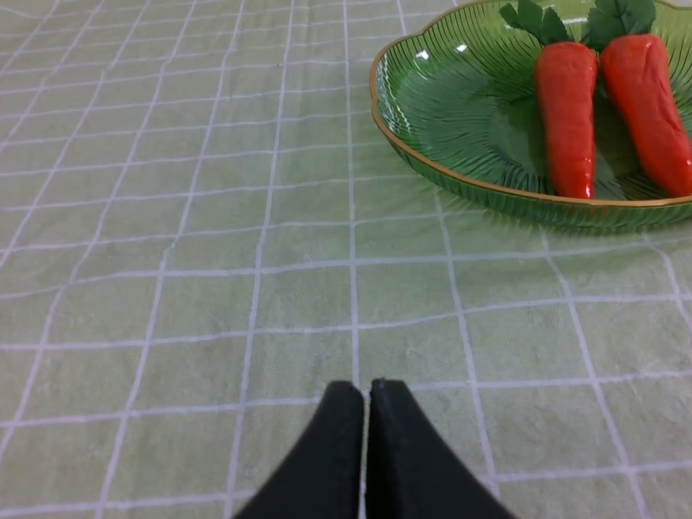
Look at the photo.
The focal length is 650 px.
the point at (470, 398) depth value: 26 centimetres
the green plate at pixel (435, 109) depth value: 42 centimetres
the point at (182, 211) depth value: 37 centimetres
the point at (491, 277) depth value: 31 centimetres
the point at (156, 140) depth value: 44 centimetres
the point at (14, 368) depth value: 30 centimetres
